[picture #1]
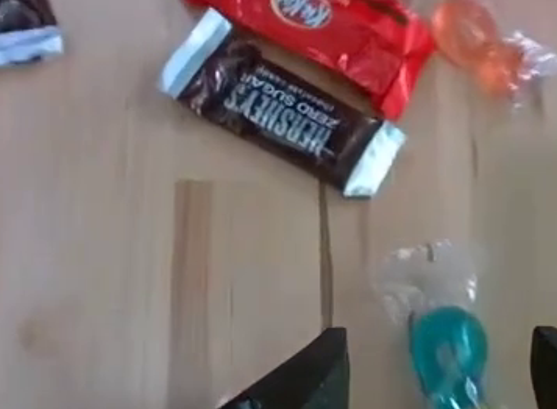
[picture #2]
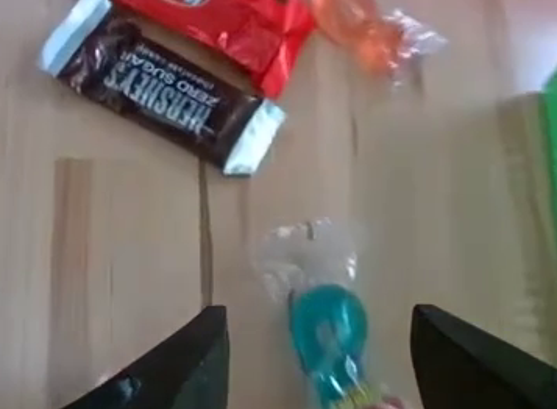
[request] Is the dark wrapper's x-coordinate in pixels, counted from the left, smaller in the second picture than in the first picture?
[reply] yes
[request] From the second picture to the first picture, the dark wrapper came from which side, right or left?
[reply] left
